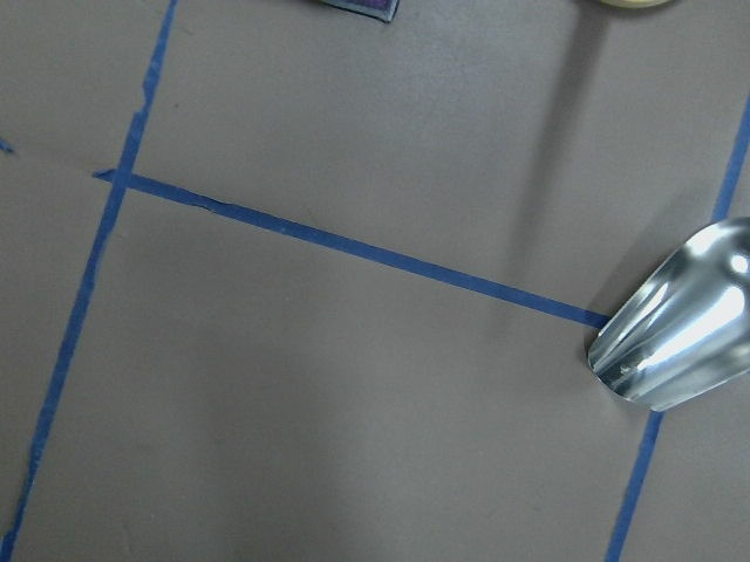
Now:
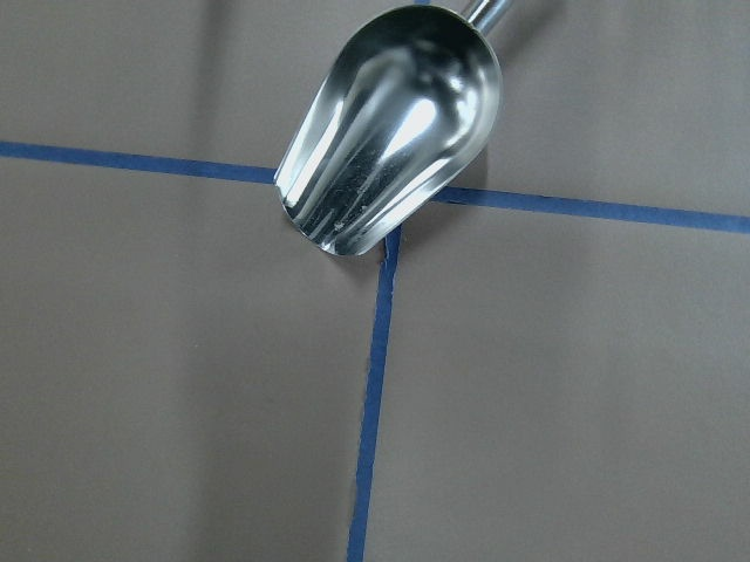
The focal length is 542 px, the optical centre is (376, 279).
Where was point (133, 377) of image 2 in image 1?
[419, 470]
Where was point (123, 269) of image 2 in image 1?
[425, 373]
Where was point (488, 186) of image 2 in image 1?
out of view
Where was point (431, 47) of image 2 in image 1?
out of view
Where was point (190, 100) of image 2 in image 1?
[510, 228]
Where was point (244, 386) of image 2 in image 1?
[517, 494]
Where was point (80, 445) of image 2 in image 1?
[363, 522]
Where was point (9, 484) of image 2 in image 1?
[292, 547]
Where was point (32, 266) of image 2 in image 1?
[339, 355]
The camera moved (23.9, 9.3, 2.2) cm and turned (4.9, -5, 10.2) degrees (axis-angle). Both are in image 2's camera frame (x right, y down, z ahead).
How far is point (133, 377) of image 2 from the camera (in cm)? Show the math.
In image 1: (419, 470)
Lens distortion: small
With the camera's turn undone = (419, 470) rotated by (-4.9, 5, -10.2) degrees = (508, 511)
Shift in x = 508 - 133 = 375 px
Pixels from centre = 508 - 376 = 132 px
Depth = (focal length * move right - pixels from centre * move ahead) / shift = (542 * 23.9 - 132 * 2.2) / 375 = (12953.8 - 290.4) / 375 = 12663.4 / 375 = 33.8 cm
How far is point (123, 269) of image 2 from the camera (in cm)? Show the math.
In image 1: (425, 373)
Lens distortion: small
With the camera's turn undone = (425, 373) rotated by (-4.9, 5, -10.2) degrees = (495, 408)
Shift in x = 495 - 123 = 372 px
Pixels from centre = 495 - 376 = 119 px
Depth = (focal length * move right - pixels from centre * move ahead) / shift = (542 * 23.9 - 119 * 2.2) / 372 = (12953.8 - 261.8) / 372 = 12692 / 372 = 34.1 cm
